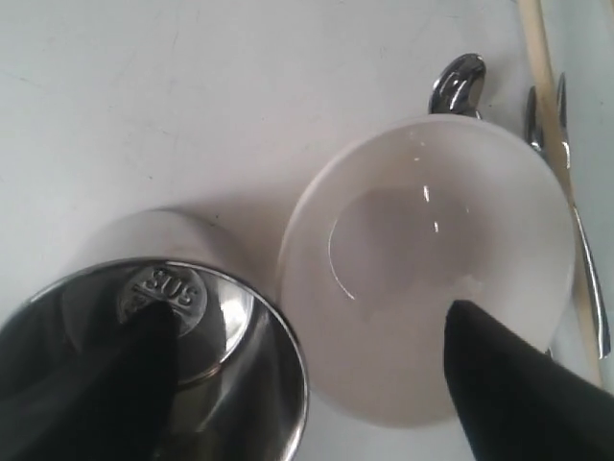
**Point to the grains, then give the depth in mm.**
Not in the image.

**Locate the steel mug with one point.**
(239, 327)

